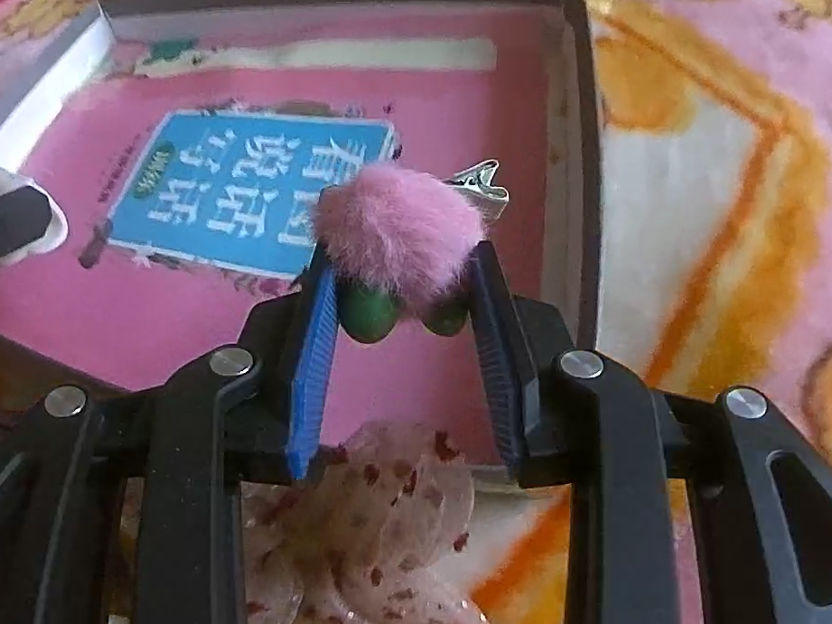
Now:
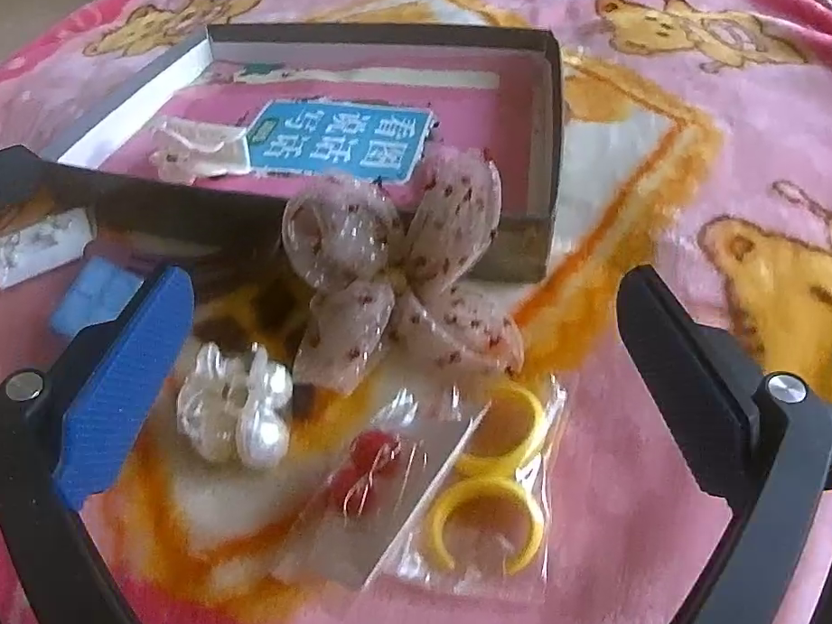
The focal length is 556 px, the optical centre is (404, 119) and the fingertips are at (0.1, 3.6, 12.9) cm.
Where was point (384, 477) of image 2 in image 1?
out of view
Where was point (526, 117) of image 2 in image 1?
[536, 122]
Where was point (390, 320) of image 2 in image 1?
[301, 608]
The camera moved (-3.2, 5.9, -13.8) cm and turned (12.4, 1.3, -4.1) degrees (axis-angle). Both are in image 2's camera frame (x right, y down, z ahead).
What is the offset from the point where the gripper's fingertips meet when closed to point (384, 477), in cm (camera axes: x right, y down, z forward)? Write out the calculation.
Same point in image 1: out of view, so can't triangulate
Depth ≈ 15.0 cm
Right of the camera ≈ -0.7 cm
Down from the camera ≈ 11.4 cm
Offset = (right, down, depth) − fingertips = (-0.7, 11.4, 15.0) − (0.1, 3.6, 12.9) = (-0.8, 7.8, 2.1) cm
Between the fingers? no
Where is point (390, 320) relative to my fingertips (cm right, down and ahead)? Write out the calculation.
Same point in image 1: (301, 608)
Lens distortion: too large to triangulate
Depth ≈ 20.8 cm
Right of the camera ≈ -0.6 cm
Down from the camera ≈ 7.9 cm
Offset = (right, down, depth) − fingertips = (-0.6, 7.9, 20.8) − (0.1, 3.6, 12.9) = (-0.7, 4.3, 7.9) cm
Between the fingers? no
